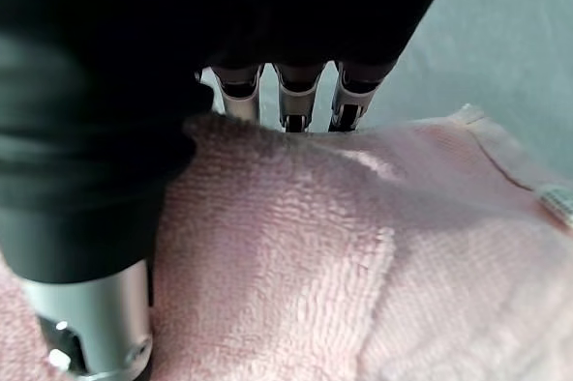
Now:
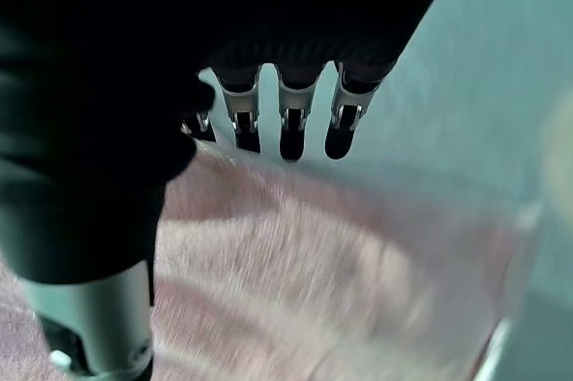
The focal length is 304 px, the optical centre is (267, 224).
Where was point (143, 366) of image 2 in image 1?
on the gripper
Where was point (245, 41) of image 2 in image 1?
on the gripper
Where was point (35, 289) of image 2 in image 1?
on the gripper
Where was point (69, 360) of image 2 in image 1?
on the gripper
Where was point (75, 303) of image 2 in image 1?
on the gripper
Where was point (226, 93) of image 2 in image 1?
on the gripper
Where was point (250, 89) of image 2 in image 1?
on the gripper
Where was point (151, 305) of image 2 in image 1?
on the gripper
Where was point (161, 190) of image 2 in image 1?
on the gripper
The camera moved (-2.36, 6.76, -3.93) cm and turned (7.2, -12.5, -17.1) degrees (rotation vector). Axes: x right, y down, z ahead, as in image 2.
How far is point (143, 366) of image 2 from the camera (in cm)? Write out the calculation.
Match in image 1: it moves with the camera, so can't triangulate
Estimated depth ≈ 8.1 cm
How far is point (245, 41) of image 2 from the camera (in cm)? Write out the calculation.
Match in image 1: it moves with the camera, so can't triangulate
Estimated depth ≈ 6.8 cm
